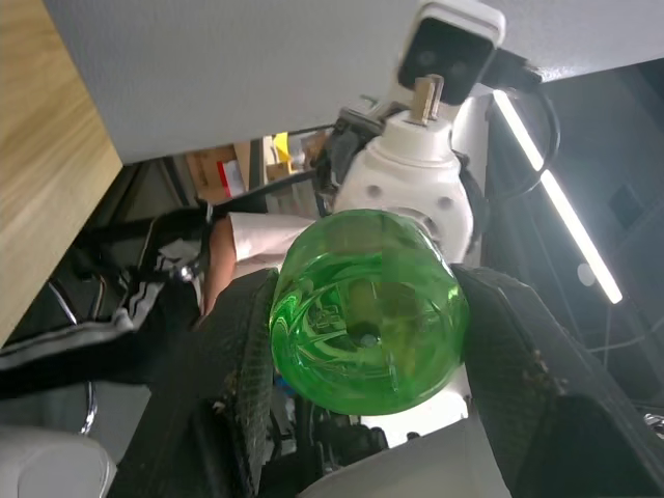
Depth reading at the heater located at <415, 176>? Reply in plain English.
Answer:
About 144 mm from the camera.
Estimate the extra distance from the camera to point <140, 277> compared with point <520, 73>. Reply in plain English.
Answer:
Approximately 708 mm.
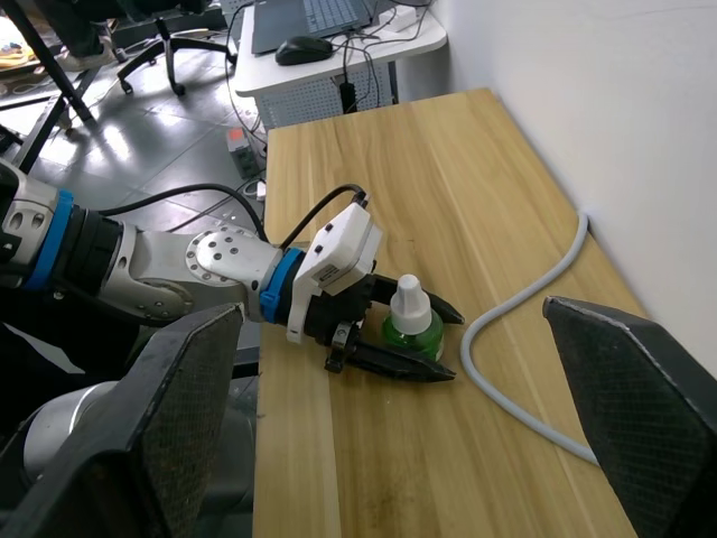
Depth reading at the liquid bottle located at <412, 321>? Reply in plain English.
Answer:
About 310 mm from the camera.
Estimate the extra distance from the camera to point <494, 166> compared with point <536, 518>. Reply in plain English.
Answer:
Approximately 219 mm.
